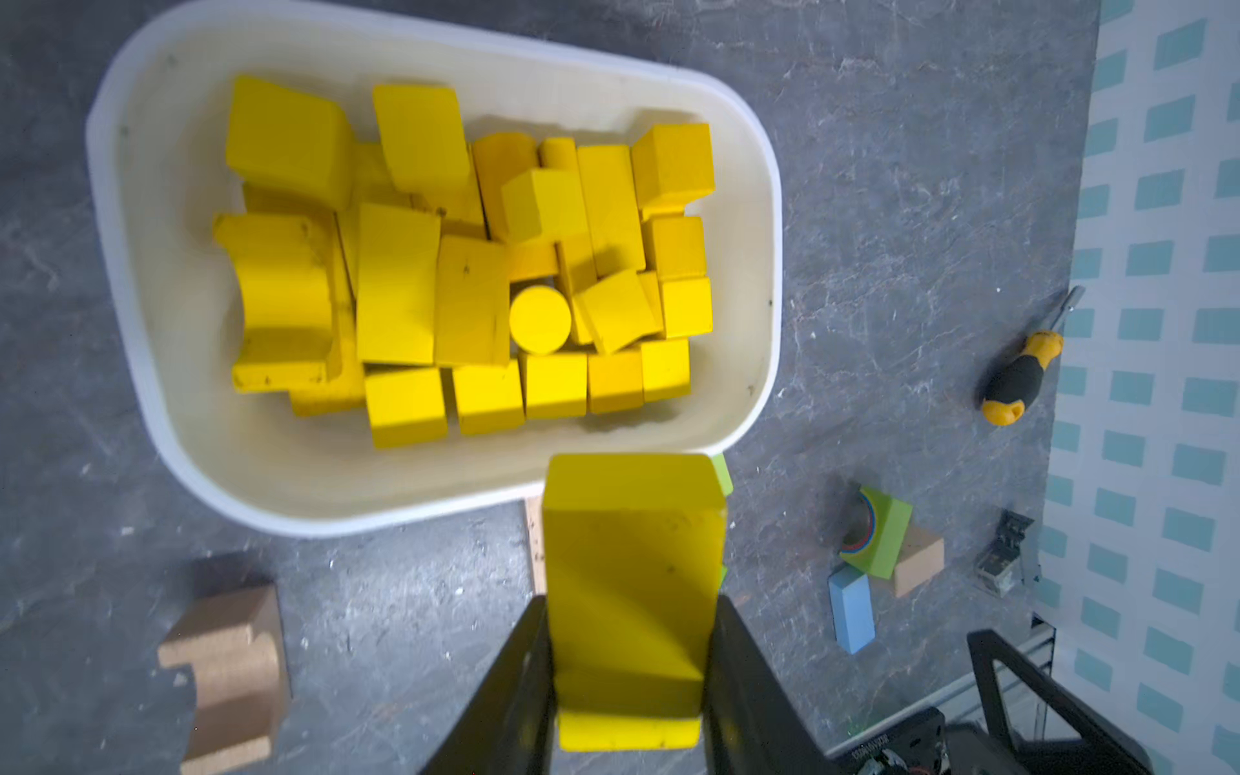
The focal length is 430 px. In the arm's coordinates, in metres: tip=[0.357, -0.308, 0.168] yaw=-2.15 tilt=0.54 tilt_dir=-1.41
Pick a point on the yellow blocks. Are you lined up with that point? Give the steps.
Yellow blocks: at (471, 268)
Where the gripper would land: (625, 621)
Error right in the picture ≈ -0.019 m
Error up in the picture ≈ 0.084 m
Picture right, in the arm's axes = (cos(yaw), sin(yaw)) = (cos(-2.15), sin(-2.15)) = (-0.547, -0.837)
Picture up, in the arm's axes = (-sin(yaw), cos(yaw)) = (0.837, -0.547)
Move = error right × picture right + error up × picture up = -0.019 × (-0.547, -0.837) + 0.084 × (0.837, -0.547) = (0.081, -0.030) m
Goal = tip + move = (0.357, -0.308) + (0.081, -0.030) = (0.438, -0.338) m
Length of the move = √(0.081² + (-0.030)²) = 0.086 m
Lined up (within 0.02 m)? 0.086 ≥ 0.02, so no
